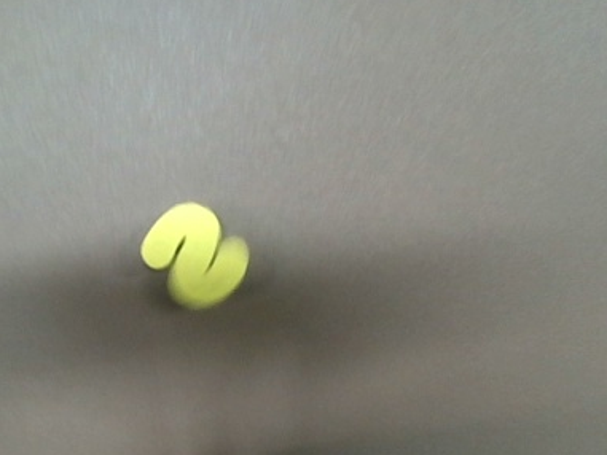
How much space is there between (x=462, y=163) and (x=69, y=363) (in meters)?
0.11

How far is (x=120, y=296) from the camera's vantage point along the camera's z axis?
0.15 meters

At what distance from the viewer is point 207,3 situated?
0.498 feet

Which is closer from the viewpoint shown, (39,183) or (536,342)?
(39,183)

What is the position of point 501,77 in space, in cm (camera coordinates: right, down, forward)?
(4.9, -3.7, 16.7)

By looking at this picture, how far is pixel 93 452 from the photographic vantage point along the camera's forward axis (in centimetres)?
15.1

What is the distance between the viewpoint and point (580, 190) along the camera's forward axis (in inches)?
6.82

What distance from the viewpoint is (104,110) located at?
0.486 feet

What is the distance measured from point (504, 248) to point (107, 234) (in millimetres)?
103

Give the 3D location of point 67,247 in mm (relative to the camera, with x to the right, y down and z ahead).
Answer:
(-58, 5, 148)

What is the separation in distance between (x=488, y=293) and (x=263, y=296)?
0.06m

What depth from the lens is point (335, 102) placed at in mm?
159

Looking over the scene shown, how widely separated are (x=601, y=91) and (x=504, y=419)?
90mm

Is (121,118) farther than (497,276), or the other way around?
(497,276)

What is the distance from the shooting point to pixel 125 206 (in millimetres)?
150

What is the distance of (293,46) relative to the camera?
0.16 metres

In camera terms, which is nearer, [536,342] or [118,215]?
[118,215]

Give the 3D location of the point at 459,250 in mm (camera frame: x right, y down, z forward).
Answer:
(40, 6, 168)

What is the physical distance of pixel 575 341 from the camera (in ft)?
0.58

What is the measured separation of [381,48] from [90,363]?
10.8 centimetres

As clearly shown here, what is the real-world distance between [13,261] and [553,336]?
0.14 metres
